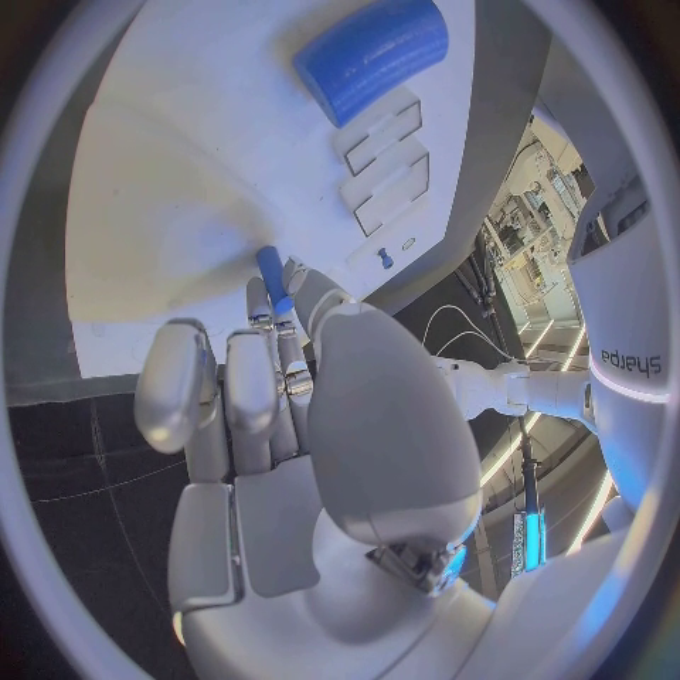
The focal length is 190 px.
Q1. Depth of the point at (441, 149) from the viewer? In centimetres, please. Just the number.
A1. 12.3

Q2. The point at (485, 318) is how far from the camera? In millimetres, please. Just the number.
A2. 593

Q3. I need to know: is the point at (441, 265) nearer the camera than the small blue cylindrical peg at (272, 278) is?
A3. No

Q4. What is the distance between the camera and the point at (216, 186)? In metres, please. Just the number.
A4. 0.080

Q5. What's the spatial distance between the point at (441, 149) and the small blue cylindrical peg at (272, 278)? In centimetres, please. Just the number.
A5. 17.4

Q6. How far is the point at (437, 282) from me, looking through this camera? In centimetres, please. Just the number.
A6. 62.7

